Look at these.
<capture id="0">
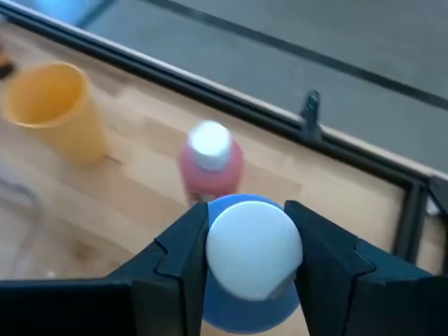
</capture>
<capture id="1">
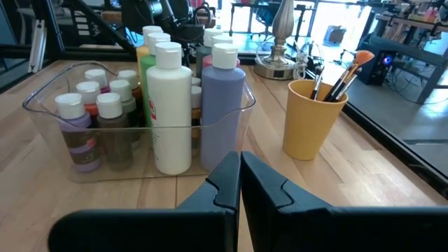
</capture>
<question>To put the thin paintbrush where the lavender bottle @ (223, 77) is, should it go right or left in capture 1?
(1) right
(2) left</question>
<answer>2</answer>
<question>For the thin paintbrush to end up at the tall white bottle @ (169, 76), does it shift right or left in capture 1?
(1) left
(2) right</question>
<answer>1</answer>
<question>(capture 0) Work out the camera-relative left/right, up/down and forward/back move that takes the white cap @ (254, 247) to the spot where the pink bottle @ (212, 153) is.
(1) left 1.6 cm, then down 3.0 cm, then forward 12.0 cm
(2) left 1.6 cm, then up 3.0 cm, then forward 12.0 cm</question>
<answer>2</answer>
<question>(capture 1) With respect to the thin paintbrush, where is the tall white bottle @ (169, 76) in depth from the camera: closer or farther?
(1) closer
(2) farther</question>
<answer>1</answer>
